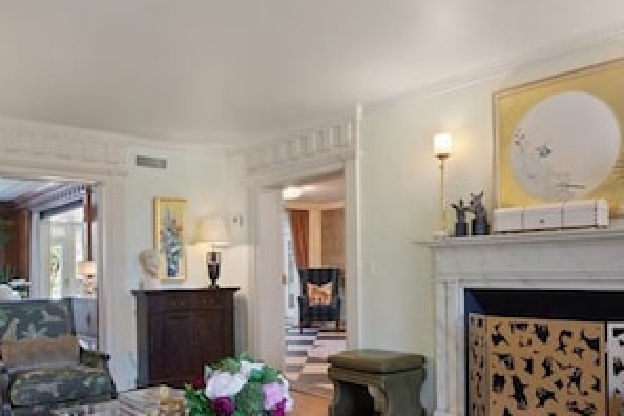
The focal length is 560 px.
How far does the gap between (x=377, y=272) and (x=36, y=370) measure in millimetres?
2586

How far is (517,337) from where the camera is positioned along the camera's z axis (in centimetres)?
336

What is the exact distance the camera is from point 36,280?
9818mm

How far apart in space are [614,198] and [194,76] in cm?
272

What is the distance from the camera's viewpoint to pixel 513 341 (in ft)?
11.1

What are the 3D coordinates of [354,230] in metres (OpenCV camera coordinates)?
(0.34, 0.21, 4.68)

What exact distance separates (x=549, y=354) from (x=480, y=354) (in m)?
0.49

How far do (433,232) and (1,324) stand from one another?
130 inches

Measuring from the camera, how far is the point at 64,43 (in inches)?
131

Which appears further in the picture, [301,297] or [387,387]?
[301,297]

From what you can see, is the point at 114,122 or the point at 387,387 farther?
the point at 114,122

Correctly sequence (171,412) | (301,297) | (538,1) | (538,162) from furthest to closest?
1. (301,297)
2. (538,162)
3. (538,1)
4. (171,412)

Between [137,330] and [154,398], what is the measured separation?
2618 mm

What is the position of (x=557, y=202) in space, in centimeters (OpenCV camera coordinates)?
(147, 0, 349)

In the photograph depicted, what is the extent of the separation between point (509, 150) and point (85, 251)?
24.0 ft

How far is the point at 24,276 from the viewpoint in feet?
33.2

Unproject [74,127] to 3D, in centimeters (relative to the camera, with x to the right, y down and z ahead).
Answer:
(-215, -70, 513)

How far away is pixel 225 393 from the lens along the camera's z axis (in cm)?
204

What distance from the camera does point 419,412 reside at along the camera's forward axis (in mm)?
3955

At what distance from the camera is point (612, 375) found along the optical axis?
2983 millimetres

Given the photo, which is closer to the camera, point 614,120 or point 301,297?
point 614,120

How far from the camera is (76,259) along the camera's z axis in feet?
33.2

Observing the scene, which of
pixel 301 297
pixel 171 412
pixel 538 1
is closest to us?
pixel 171 412
